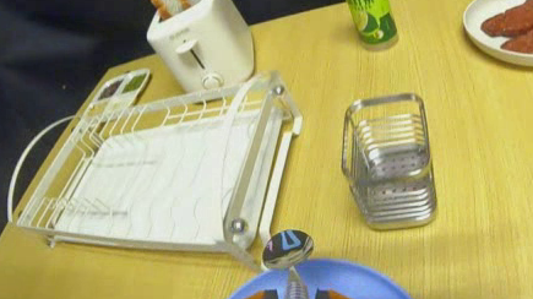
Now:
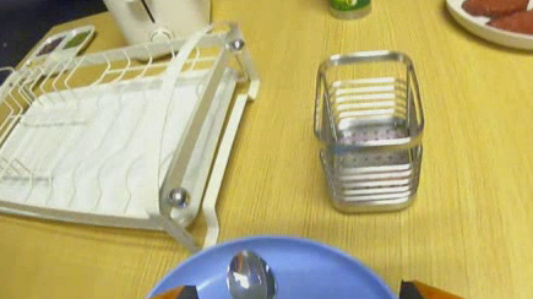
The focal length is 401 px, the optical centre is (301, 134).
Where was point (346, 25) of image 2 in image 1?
[376, 56]
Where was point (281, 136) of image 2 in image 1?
[322, 165]
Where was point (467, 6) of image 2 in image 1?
[485, 28]
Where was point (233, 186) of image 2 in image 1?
[284, 211]
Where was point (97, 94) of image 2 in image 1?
[161, 136]
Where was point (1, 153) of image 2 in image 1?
[79, 192]
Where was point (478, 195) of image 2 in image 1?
[492, 209]
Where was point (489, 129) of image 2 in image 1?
[504, 148]
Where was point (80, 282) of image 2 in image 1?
[158, 298]
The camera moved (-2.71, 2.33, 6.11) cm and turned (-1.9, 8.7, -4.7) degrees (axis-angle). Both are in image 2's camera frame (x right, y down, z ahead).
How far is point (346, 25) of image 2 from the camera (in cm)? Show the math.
Match in image 1: (376, 56)
Lens distortion: too large to triangulate
Estimated depth ≈ 52.8 cm
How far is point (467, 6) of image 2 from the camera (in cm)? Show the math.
Match in image 1: (485, 28)
Lens distortion: too large to triangulate
Estimated depth ≈ 48.6 cm
